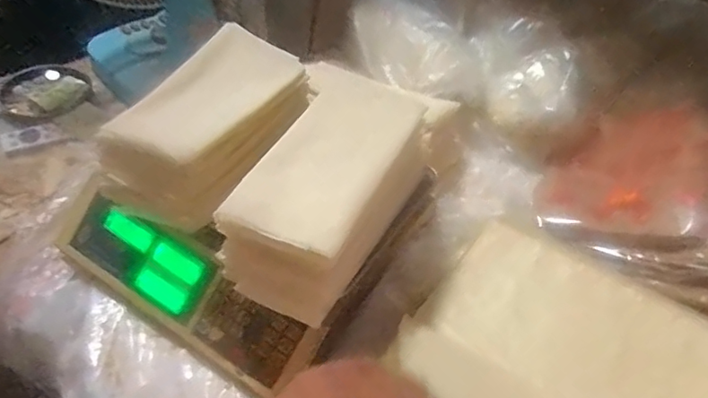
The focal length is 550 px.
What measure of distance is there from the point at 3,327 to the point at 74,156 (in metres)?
0.290

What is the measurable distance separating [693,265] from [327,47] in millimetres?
670

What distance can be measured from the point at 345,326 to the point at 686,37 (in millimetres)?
884

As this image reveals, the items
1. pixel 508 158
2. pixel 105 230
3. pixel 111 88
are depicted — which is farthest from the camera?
pixel 111 88

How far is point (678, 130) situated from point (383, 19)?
0.477 metres

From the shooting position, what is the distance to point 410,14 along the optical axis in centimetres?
88.6

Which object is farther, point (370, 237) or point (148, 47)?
point (148, 47)

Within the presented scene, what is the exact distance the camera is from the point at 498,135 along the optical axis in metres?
0.839

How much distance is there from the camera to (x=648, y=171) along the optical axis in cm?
75.1

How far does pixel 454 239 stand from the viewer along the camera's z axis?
724mm

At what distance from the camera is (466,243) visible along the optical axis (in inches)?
28.46

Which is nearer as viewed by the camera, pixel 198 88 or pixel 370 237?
pixel 370 237

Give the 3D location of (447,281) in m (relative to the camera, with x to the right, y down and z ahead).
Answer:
(0.109, 0.097, 0.636)

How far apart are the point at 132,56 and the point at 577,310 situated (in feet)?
2.636

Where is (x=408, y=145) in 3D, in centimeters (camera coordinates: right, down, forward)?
(5.7, -5.5, 58.4)

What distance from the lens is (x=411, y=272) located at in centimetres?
63.0

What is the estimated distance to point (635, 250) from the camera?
2.183 ft

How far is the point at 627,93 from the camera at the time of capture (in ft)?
3.110

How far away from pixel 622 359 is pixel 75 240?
0.632m

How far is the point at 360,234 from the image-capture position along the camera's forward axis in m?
0.497

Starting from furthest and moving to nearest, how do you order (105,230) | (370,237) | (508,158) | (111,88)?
(111,88), (508,158), (105,230), (370,237)

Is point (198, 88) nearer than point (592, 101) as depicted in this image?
Yes

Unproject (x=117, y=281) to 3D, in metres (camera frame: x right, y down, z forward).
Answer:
(-0.270, 0.095, 0.615)
